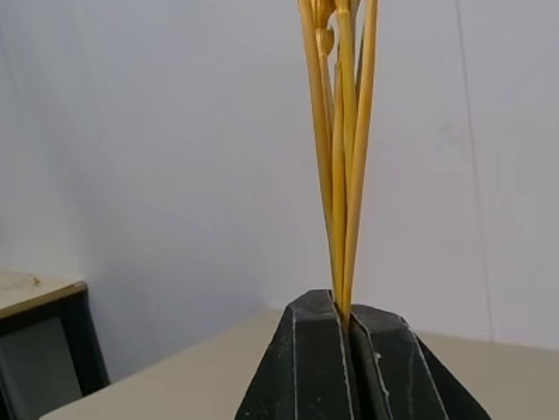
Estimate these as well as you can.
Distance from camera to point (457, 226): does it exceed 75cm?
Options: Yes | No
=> No
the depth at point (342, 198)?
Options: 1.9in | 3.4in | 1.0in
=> 3.4in
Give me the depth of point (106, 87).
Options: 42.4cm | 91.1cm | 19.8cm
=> 91.1cm
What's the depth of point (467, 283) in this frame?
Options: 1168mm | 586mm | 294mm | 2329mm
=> 586mm
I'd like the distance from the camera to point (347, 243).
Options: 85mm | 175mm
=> 85mm
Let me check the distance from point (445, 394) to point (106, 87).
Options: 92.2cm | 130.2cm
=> 92.2cm
